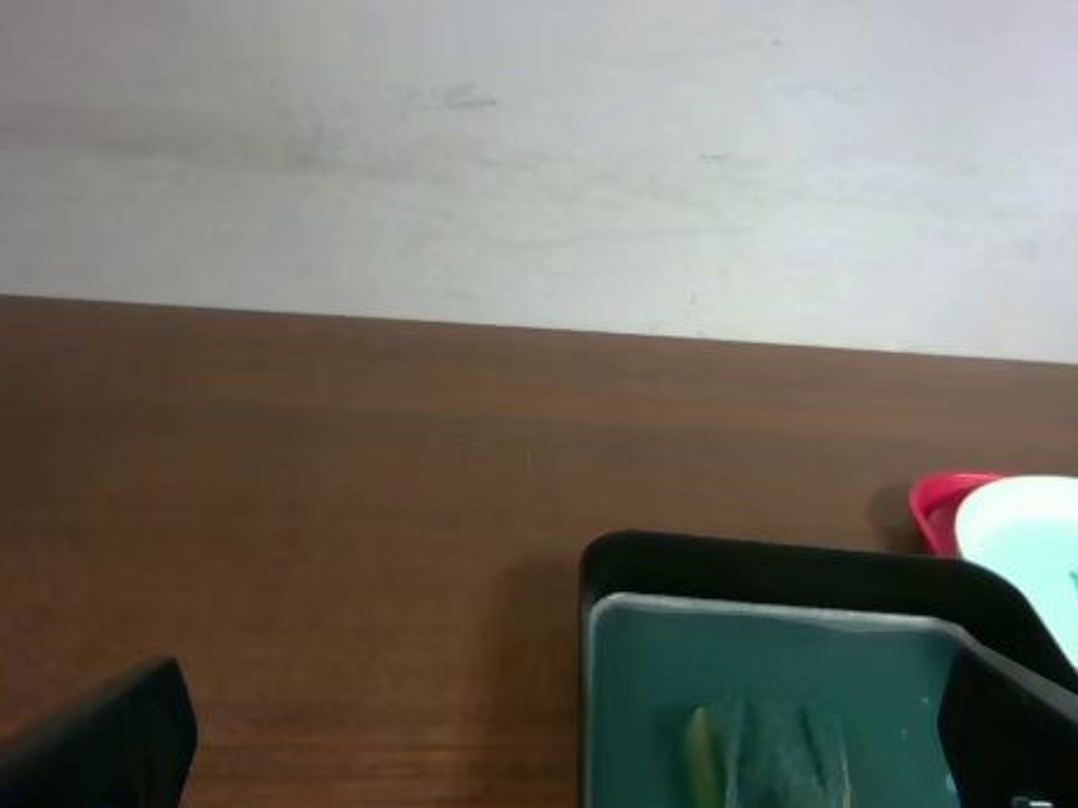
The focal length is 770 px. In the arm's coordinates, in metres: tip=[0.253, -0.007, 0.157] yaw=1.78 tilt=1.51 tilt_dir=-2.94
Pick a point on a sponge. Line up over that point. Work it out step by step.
Sponge: at (773, 764)
Where the gripper would land: below the image
Error right in the image ≈ 0.089 m
Error up in the image ≈ 0.111 m
Image right, in the arm's axes = (cos(yaw), sin(yaw)) = (cos(1.78), sin(1.78)) = (-0.208, 0.978)
Image up, in the arm's axes = (-sin(yaw), cos(yaw)) = (-0.978, -0.208)
Move = error right × image right + error up × image up = 0.089 × (-0.208, 0.978) + 0.111 × (-0.978, -0.208) = (-0.127, 0.064) m
Target = tip + move = (0.253, -0.007) + (-0.127, 0.064) = (0.126, 0.057) m
Distance to move = √((-0.127)² + 0.064²) = 0.142 m
Lined up before the move (within 0.02 m)? 0.142 ≥ 0.02, so no
